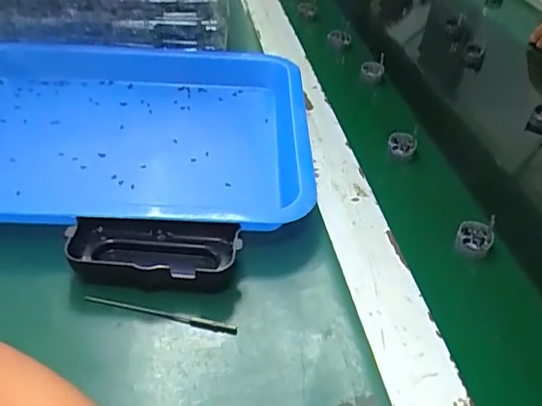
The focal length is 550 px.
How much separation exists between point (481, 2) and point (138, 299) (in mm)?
850

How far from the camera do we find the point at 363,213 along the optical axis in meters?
0.433

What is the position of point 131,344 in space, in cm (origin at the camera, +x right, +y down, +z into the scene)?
(-8.3, 8.4, 32.4)

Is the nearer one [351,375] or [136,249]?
[351,375]

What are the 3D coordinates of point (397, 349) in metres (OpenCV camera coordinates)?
(0.076, 0.088, 0.330)

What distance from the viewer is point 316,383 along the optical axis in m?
0.306

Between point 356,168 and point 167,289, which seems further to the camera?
point 356,168

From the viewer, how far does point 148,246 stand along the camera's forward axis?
38.1cm

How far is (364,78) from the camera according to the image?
640 millimetres

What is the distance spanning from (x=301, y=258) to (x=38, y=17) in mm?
396

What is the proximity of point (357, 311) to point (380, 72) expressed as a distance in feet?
1.179

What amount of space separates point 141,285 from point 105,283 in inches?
0.95

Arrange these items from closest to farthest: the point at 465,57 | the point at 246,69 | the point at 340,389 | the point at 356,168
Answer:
the point at 340,389 < the point at 356,168 < the point at 246,69 < the point at 465,57

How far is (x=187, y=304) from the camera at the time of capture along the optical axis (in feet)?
1.145

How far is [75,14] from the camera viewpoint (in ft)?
1.953

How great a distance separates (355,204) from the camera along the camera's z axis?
1.438ft

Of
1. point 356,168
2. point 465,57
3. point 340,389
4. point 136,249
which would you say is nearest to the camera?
point 340,389

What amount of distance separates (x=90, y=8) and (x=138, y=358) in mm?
448

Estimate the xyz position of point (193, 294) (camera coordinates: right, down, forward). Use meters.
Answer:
(-0.051, 0.059, 0.354)

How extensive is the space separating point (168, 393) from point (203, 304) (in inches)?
2.54

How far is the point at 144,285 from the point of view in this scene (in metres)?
0.352

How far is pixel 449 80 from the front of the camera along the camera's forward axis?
1.212 metres
